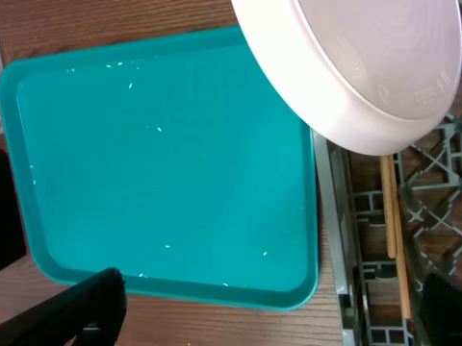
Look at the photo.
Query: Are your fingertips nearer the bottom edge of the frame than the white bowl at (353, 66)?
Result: Yes
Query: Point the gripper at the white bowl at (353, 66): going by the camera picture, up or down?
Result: up
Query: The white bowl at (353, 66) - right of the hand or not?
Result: Yes
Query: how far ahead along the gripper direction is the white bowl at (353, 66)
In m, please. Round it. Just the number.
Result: 0.08
